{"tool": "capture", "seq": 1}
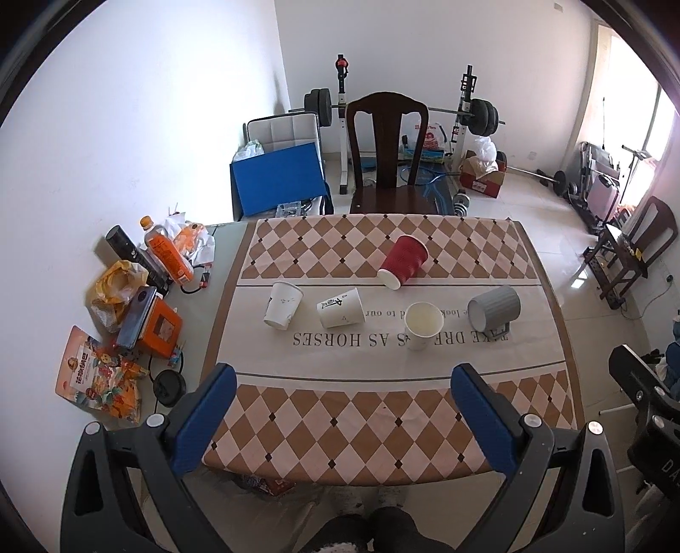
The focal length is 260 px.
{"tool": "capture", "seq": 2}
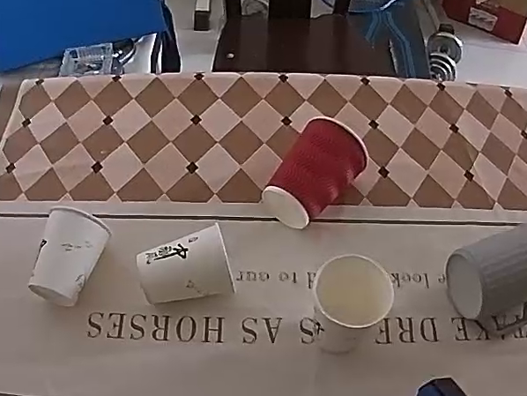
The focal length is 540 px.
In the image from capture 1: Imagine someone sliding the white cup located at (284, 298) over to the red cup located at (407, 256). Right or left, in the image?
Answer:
Right
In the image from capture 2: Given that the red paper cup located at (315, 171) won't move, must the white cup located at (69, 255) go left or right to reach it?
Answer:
Right
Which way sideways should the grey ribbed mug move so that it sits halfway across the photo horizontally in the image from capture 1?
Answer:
Left
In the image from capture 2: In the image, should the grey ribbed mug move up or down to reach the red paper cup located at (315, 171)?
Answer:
Up
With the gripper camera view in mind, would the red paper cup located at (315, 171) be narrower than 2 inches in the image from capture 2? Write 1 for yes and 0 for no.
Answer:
0
